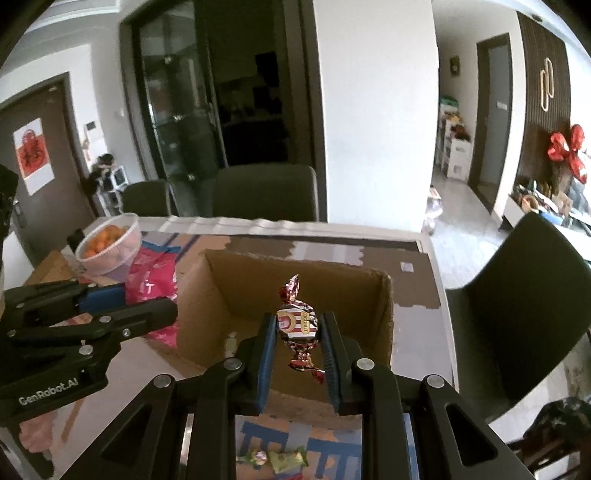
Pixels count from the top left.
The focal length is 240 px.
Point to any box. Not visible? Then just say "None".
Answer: <345, 298>
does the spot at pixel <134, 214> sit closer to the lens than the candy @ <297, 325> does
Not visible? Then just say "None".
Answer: No.
